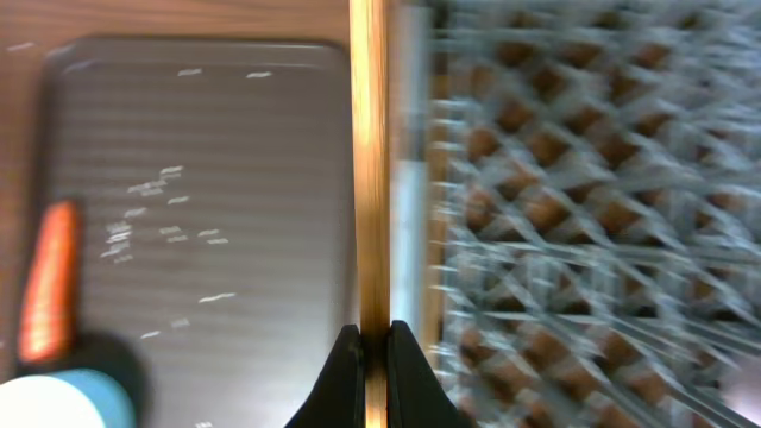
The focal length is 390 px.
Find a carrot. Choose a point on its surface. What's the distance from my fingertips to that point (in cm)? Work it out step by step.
Where the fingertips would meet: pixel (375, 353), depth ≈ 9.5 cm
Carrot: pixel (45, 333), depth ≈ 32.2 cm
Forward = object depth - fingertip depth = 32.2 - 9.5 = 22.7 cm
Right of the fingertips ≈ -27.8 cm
Down from the fingertips ≈ 6.8 cm
Distance = √(forward² + right² + down²) = √(22.7² + (-27.8)² + 6.8²) = 36.5 cm
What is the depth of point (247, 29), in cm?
34.5
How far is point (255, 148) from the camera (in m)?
0.337
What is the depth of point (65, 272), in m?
0.333
